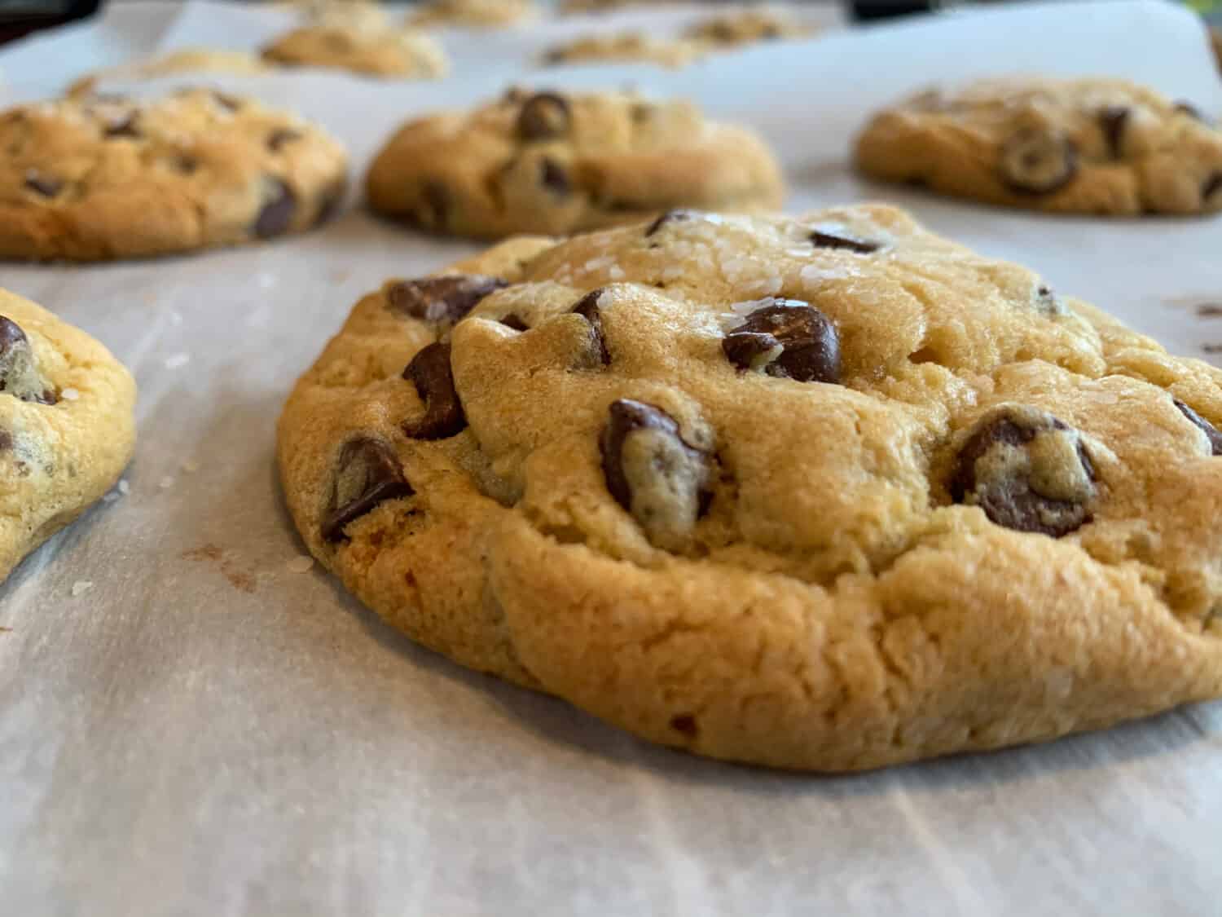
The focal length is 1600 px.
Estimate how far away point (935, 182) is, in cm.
32.6
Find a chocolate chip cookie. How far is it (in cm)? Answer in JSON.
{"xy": [567, 164], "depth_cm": 29.9}
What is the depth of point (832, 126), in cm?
35.9
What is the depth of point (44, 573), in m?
0.201
